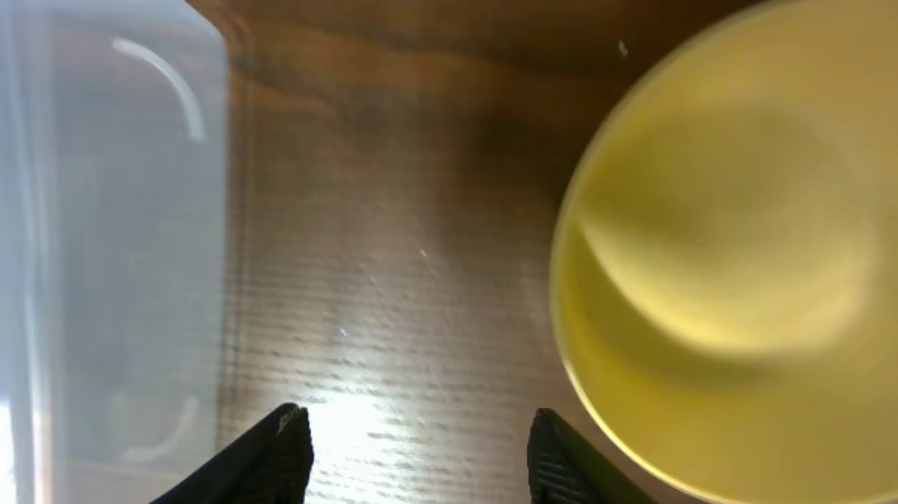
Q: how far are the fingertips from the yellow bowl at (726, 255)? Around 120 mm, I'd say.
